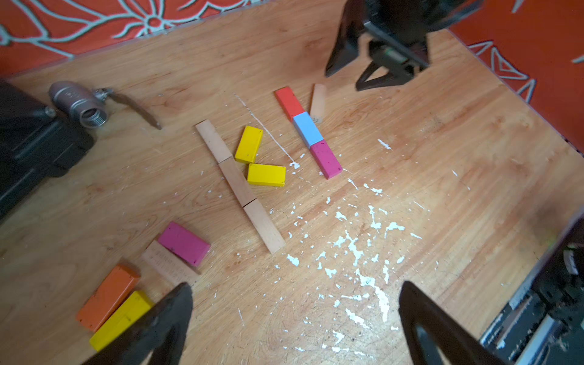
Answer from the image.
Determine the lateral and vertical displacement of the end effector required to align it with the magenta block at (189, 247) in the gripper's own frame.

Left by 14.0cm, then down by 11.4cm

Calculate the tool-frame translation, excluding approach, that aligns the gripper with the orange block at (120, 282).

Left by 21.4cm, then down by 13.3cm

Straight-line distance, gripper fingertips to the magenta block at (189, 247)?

22.8cm

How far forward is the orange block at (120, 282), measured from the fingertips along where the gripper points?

10.6cm

